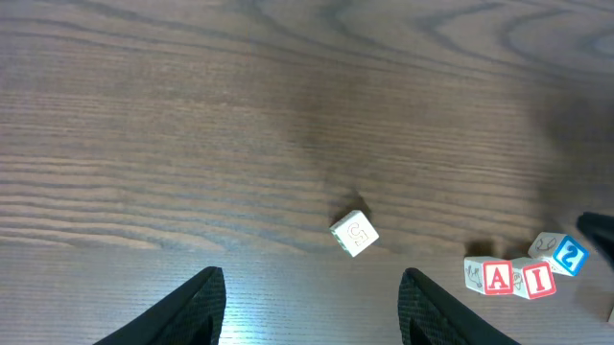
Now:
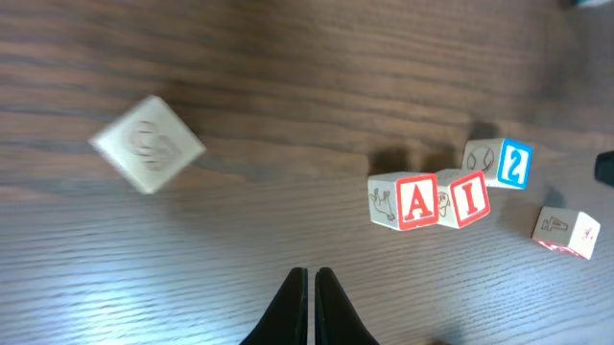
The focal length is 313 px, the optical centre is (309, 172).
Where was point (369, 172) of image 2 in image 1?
[465, 255]
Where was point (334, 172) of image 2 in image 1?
[442, 252]
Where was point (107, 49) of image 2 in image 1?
[332, 182]
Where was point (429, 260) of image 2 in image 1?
[510, 321]
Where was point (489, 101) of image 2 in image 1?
[559, 211]
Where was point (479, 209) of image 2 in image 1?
[546, 288]
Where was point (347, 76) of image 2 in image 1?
[453, 194]
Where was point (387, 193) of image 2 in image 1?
[477, 269]
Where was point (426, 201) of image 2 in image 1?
[504, 278]
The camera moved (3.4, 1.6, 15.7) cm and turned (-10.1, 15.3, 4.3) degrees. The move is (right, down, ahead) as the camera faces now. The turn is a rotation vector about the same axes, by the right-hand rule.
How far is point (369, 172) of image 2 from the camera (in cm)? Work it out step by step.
Match in image 1: (465, 255)
Lens distortion: small
With the camera's turn undone = (465, 255) rotated by (10.1, -15.3, -4.3) degrees = (371, 186)
Parallax in y = 186 - 172 = 14 px
Pixels from centre = 186 - 172 = 14 px
Depth = (focal length * move down - pixels from centre * move ahead) / parallax = (313 * 1.6 - 14 * 15.7) / 14 = (500.8 - 219.8) / 14 = 281 / 14 = 20.1 cm
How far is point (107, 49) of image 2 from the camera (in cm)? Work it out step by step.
Match in image 1: (332, 182)
Lens distortion: small
With the camera's turn undone = (332, 182) rotated by (10.1, -15.3, -4.3) degrees = (246, 127)
Parallax in x = 246 - 107 = 139 px
Pixels from centre = 246 - 309 = -63 px
Depth = (focal length * move right - pixels from centre * move ahead) / parallax = (313 * 3.4 - (-63) * 15.7) / 139 = (1064.2 - (-989.1)) / 139 = 2053.3 / 139 = 14.8 cm
